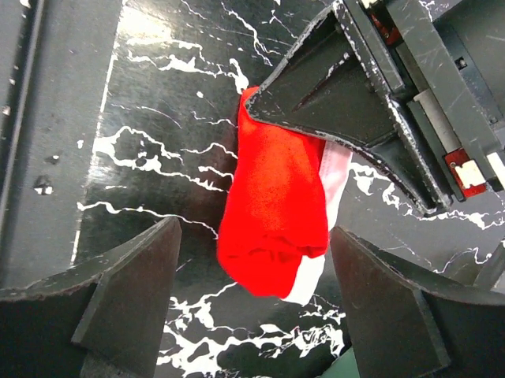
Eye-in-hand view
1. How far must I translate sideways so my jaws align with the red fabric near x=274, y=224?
Right by 0.4 inches
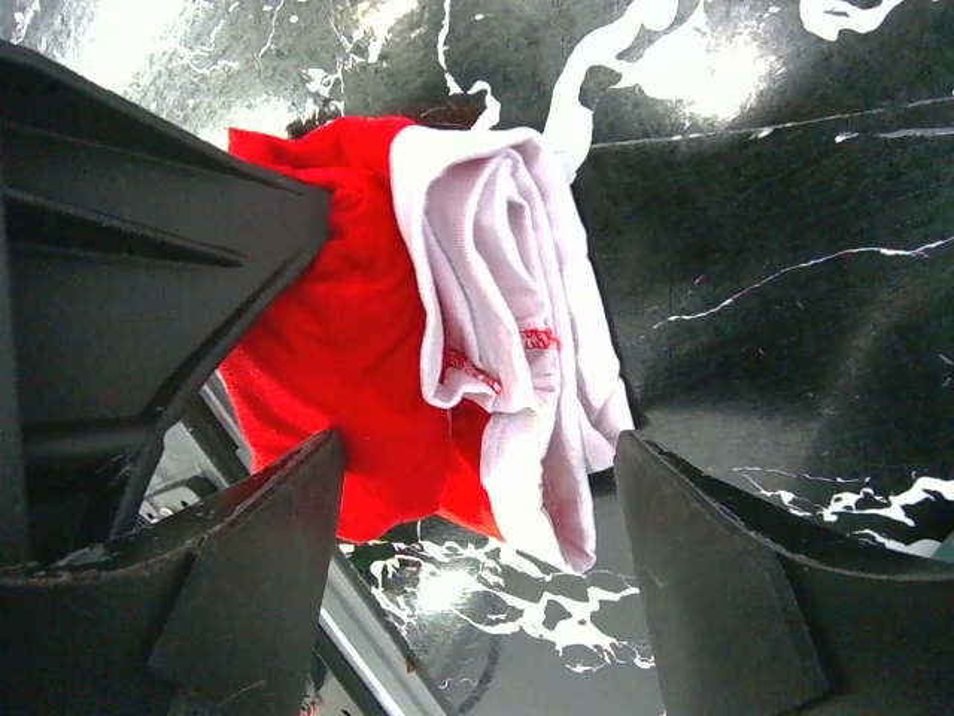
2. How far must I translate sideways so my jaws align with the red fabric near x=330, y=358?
Left by 1.4 inches
